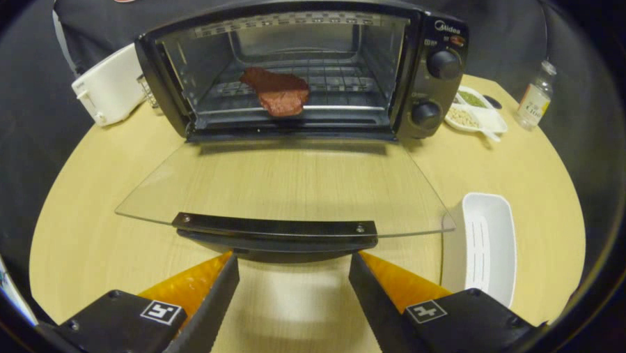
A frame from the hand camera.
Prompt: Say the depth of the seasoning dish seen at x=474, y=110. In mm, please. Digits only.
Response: 304

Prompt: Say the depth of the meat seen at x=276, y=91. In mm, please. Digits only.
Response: 238

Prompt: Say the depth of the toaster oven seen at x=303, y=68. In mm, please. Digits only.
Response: 332

